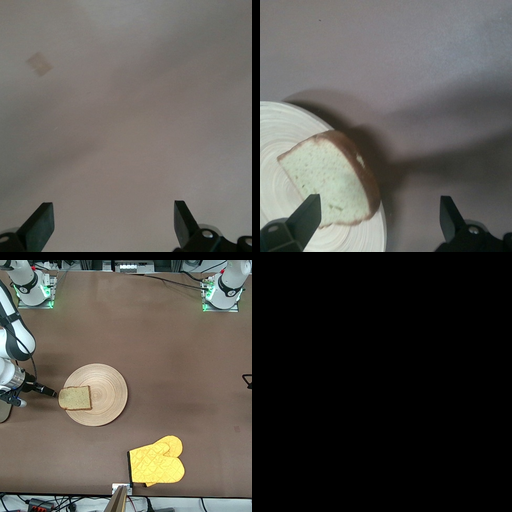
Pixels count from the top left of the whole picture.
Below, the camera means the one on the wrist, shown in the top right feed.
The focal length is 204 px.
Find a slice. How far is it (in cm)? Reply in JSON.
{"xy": [332, 181], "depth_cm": 22.2}
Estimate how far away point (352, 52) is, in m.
0.24
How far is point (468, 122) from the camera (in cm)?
21.0
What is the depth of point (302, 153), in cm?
23.2
